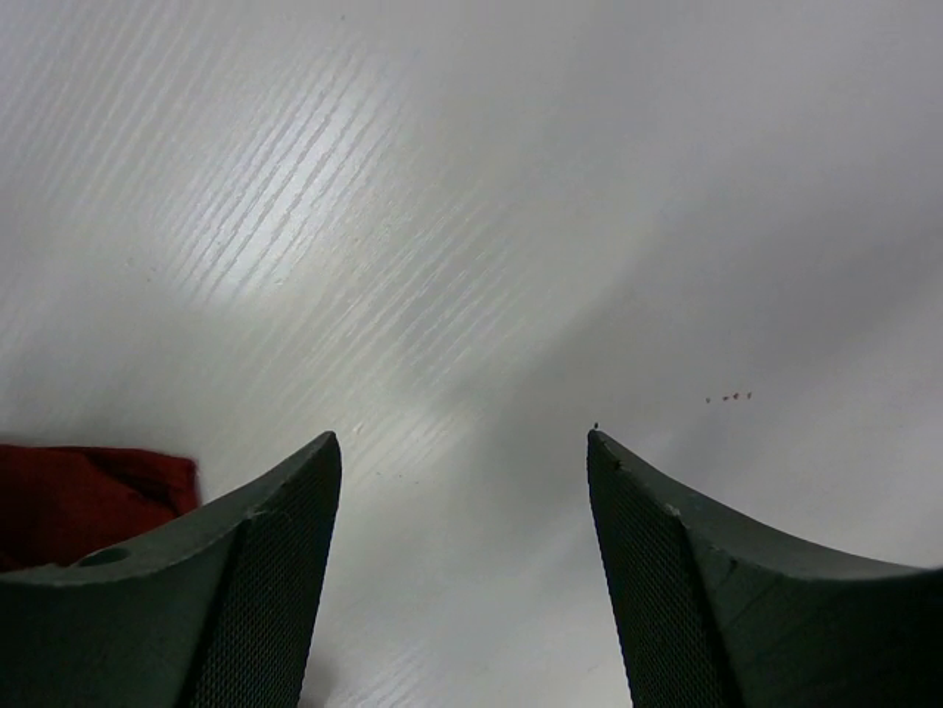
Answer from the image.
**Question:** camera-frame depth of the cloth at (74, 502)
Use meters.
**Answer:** The camera's distance to the cloth at (74, 502) comes out to 0.218 m.

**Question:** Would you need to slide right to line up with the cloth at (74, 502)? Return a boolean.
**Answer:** false

